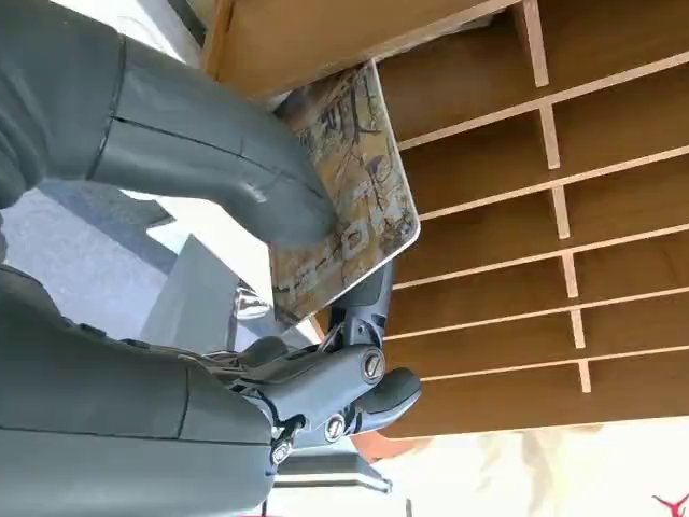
Query: depth check: the spot at <590, 401> vs the spot at <657, 486>, which is farther
Result: The spot at <657, 486>
Query: Depth estimate for the spot at <469, 228>, please.
Result: 18.6 centimeters
Query: Is the camera more than 24 centimeters away from the spot at <484, 485>?
Result: Yes
Query: At what distance from the camera does the spot at <429, 353> appear?
Result: 21.6 centimeters
Query: Distance of the spot at <657, 486> relative to the spot at <429, 353>?
Result: 59.2 centimeters
Query: How much is the distance from the spot at <606, 242> to the spot at <590, 401>?
Result: 8.2 centimeters
Query: Is the spot at <606, 242> nearer the camera than the spot at <438, 306> is?
Result: Yes
Query: If I drew a straight line from the spot at <469, 228> to the spot at <484, 485>, how long would it be?
Result: 53.1 centimeters
